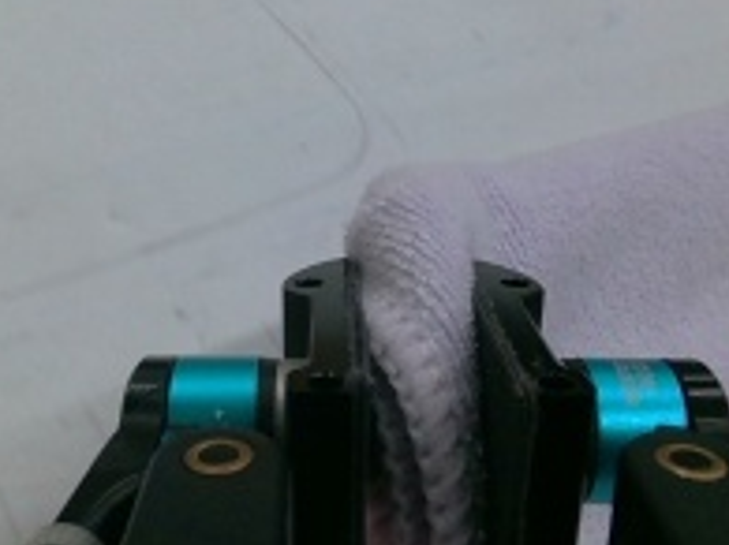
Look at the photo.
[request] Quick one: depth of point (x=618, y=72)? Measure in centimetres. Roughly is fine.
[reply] ~27 cm
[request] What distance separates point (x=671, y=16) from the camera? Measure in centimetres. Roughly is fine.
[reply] ~30 cm
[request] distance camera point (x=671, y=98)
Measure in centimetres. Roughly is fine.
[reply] ~27 cm
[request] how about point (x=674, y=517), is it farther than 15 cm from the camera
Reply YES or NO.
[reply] NO
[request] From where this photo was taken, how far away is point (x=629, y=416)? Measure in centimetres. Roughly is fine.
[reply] ~9 cm
